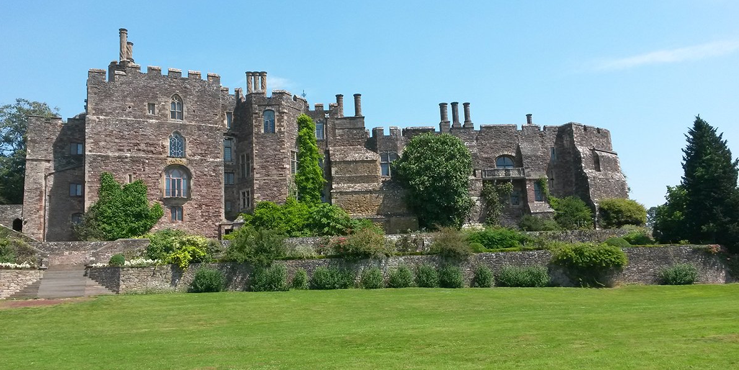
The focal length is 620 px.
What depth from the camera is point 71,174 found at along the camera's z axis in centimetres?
4294

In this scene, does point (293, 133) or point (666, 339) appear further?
point (293, 133)

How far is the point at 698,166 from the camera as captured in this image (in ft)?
124

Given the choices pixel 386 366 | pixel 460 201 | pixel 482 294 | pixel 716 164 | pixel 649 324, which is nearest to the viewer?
pixel 386 366

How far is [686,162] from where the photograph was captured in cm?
3872

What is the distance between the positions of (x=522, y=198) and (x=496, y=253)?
1741 centimetres

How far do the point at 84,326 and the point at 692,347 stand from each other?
1714 centimetres

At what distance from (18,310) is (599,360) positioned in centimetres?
2011

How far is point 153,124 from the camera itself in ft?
135

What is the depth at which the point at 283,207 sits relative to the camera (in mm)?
40821

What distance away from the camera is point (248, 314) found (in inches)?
865

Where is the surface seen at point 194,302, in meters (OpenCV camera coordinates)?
(-7.05, 4.71, 25.14)

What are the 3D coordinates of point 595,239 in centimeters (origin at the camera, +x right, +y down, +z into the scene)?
(1457, 350, 4020)

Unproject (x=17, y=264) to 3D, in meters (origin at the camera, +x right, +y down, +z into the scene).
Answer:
(-16.30, 3.69, 28.85)

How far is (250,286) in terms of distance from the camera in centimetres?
2968

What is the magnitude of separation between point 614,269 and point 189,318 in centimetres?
2192

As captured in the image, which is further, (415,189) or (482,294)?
(415,189)

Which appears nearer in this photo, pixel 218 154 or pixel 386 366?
pixel 386 366

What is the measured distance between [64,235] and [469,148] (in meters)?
30.3

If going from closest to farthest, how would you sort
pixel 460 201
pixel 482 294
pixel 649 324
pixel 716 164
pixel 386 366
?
pixel 386 366 < pixel 649 324 < pixel 482 294 < pixel 716 164 < pixel 460 201

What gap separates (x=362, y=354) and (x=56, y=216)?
35356 mm

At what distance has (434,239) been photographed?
3343cm

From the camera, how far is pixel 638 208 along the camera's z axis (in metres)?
46.6
